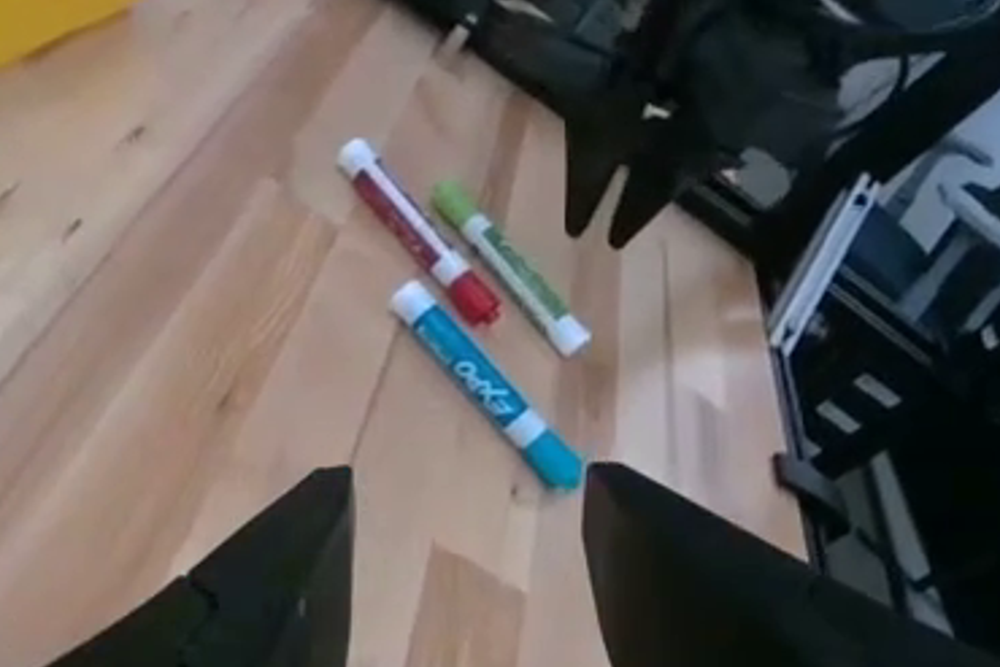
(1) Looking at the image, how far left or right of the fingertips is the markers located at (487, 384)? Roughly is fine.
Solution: Approximately 3 cm right.
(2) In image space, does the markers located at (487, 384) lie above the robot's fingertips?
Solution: Yes.
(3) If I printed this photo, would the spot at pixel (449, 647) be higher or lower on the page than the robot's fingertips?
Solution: The spot at pixel (449, 647) is lower in the photo.
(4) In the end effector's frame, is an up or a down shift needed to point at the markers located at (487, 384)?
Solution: You'd move down.
